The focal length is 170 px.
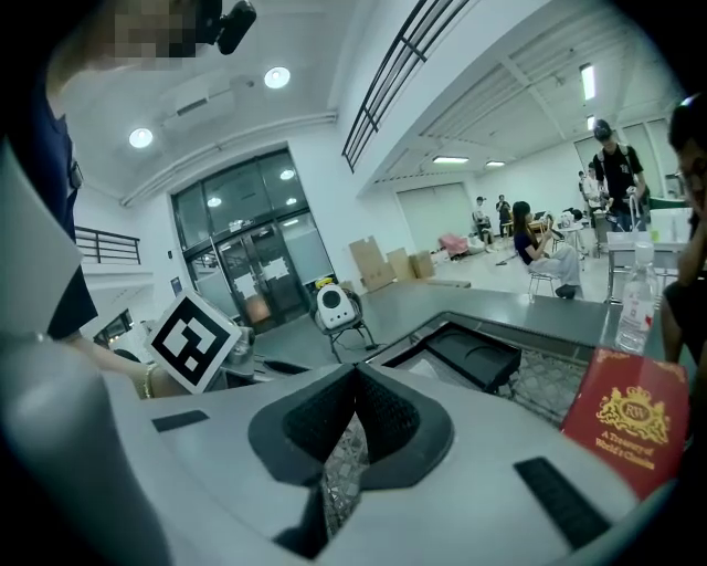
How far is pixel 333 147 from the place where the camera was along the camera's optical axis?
12.240ft

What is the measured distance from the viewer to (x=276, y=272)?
3.806m

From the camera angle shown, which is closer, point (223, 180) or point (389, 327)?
point (389, 327)

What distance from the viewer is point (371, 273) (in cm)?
389.9

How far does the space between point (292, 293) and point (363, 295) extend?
5.713 feet

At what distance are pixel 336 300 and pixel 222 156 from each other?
190.47 inches

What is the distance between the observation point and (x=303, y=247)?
155.53 inches

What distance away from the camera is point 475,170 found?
4.416m

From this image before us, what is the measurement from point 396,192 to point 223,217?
4.595 meters

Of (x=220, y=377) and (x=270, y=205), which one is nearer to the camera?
(x=220, y=377)

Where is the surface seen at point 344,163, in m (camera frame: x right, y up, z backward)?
(-0.264, 3.129, -3.839)

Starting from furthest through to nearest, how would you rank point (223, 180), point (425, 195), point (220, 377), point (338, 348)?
point (425, 195) > point (223, 180) > point (338, 348) > point (220, 377)

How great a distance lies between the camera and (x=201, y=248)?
3.286 meters

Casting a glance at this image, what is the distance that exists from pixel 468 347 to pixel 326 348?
1.995 meters

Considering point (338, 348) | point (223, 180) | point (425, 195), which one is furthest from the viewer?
point (425, 195)

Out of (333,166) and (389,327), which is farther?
(333,166)

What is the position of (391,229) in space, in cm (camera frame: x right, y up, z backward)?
(98.8, 139.5, -424.0)

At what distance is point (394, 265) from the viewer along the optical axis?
4.118m

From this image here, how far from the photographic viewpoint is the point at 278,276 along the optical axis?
382.5cm

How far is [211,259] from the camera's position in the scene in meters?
3.387

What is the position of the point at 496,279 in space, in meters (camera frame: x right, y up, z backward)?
(2.499, 0.054, -2.412)

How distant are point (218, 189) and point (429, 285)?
555.3cm

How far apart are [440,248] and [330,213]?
333.2 cm
